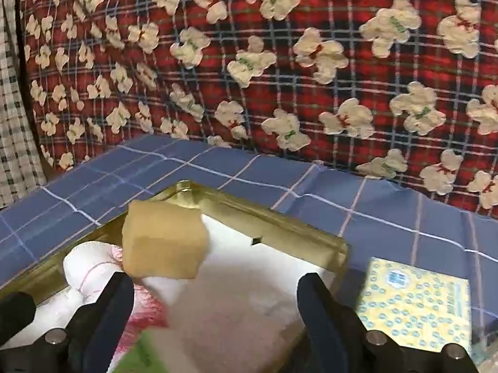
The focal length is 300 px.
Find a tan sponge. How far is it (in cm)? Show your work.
Pixel: (163, 236)
Edges: (122, 238), (207, 240)
Span in pixels = √((207 - 122)² + (240 - 238)²) = 85 px
Physical span ≈ 6.7 cm
Depth = focal length × physical span / span in pixels = 300 × 6.7 / 85 = 23.6 cm
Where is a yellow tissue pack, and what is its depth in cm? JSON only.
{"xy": [420, 308], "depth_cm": 15.2}
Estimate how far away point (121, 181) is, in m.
0.444
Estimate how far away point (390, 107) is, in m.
0.319
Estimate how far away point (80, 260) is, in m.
0.217
